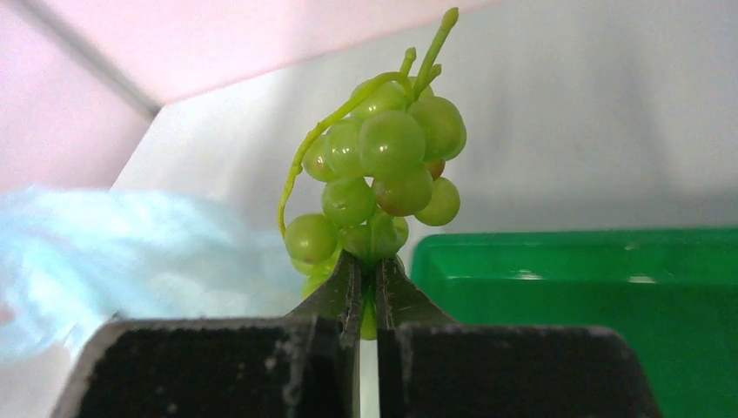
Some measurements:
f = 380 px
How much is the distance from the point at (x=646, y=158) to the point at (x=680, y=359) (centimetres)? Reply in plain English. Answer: Measured point to point, the point at (x=646, y=158) and the point at (x=680, y=359) are 17.7 centimetres apart.
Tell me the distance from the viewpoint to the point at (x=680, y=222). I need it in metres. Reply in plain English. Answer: The estimated depth of the point at (x=680, y=222) from the camera is 0.299 metres.
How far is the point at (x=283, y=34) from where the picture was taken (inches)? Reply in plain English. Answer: The point at (x=283, y=34) appears at a camera distance of 27.2 inches.
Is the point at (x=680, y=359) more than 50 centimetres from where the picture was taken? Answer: no
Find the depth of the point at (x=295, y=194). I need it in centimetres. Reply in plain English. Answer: In this image, the depth of the point at (x=295, y=194) is roughly 50.9 centimetres.
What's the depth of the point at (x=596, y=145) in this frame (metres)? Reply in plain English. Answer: Measured from the camera, the point at (x=596, y=145) is 0.366 metres away.
